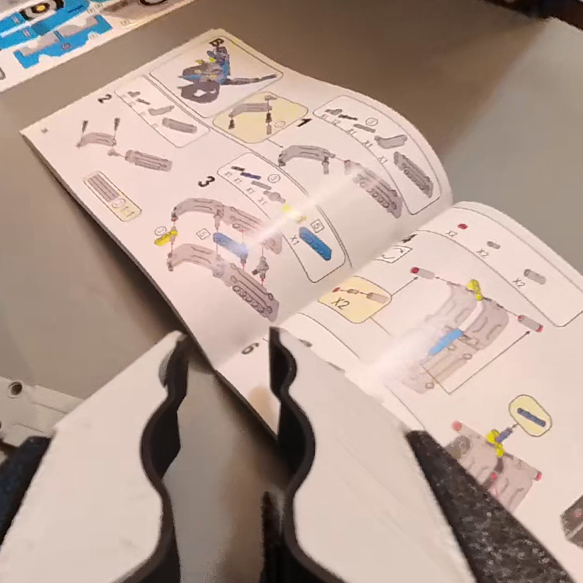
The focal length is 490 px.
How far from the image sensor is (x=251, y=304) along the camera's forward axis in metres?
0.188

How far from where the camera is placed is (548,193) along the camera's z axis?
238 millimetres

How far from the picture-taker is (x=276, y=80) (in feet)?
0.889

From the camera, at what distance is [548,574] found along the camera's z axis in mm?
66

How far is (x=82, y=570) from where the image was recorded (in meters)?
0.059

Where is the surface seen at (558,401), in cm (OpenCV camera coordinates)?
(8.8, 4.0, 17.1)

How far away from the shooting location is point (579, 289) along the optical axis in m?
0.194

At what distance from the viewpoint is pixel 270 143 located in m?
0.228

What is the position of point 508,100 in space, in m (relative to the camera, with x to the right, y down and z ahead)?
(0.101, -0.086, 0.273)

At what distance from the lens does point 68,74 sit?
0.958ft

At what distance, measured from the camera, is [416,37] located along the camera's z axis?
0.995ft
